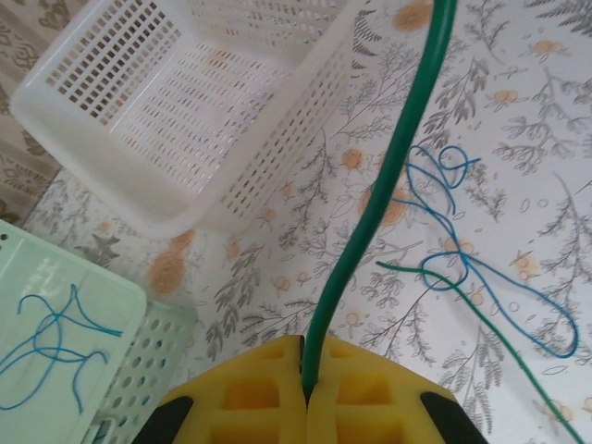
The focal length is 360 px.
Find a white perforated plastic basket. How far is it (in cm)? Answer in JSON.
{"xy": [179, 105], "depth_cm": 45.0}
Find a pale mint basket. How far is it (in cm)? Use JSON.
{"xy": [120, 390], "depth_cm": 25.8}
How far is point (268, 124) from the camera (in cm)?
24.0
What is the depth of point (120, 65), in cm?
46.0
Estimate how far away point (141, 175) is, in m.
0.39
